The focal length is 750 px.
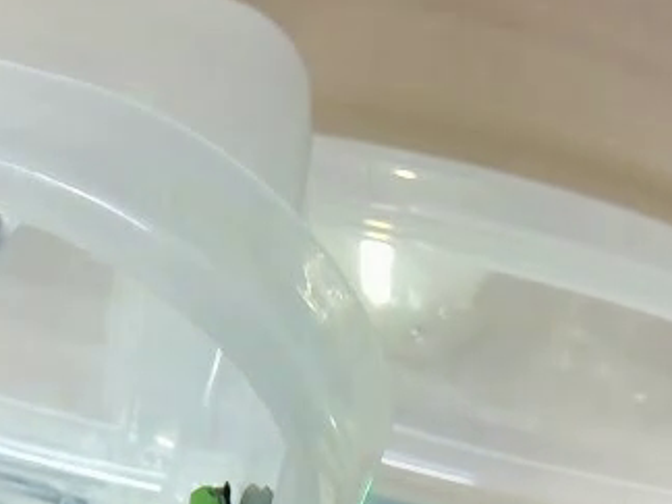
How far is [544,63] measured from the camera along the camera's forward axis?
26.6 cm

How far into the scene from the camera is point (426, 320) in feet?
1.08

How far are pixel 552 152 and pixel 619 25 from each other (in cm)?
5.6

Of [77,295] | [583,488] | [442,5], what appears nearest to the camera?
[442,5]

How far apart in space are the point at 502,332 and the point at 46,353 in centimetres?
20.6

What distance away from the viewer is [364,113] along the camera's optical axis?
0.28 m

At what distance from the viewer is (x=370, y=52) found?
10.73 inches

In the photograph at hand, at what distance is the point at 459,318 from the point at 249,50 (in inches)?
5.65

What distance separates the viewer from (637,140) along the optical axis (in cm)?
27.6

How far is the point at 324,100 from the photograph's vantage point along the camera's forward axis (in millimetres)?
284

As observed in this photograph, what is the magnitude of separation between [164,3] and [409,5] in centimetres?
8.9

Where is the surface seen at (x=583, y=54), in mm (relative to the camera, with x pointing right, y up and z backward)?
(92, 74, -263)

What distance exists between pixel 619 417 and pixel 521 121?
0.16 m

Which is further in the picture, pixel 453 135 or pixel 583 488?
pixel 583 488

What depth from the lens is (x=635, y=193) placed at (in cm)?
28.7

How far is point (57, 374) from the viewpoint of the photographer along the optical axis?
1.079 ft

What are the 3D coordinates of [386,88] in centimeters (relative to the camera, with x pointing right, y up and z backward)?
(2.0, 6.1, -27.9)

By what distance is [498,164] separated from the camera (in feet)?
0.95

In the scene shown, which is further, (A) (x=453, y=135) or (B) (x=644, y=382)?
(B) (x=644, y=382)

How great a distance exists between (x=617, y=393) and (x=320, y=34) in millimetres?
209

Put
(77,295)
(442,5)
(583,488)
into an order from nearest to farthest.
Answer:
(442,5)
(77,295)
(583,488)

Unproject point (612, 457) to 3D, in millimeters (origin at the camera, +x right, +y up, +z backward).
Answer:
(143, -99, -356)
